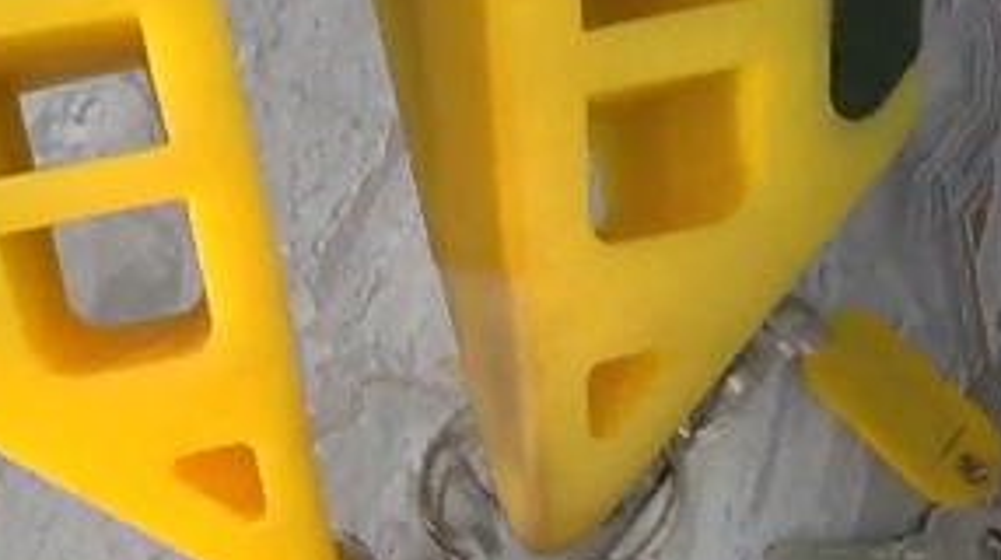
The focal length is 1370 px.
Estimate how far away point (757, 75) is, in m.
0.08
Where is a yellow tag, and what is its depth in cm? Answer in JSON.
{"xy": [869, 372], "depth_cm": 28.4}
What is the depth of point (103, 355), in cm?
8.2
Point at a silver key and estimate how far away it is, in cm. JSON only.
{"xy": [960, 558], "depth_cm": 27.9}
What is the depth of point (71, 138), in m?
0.28
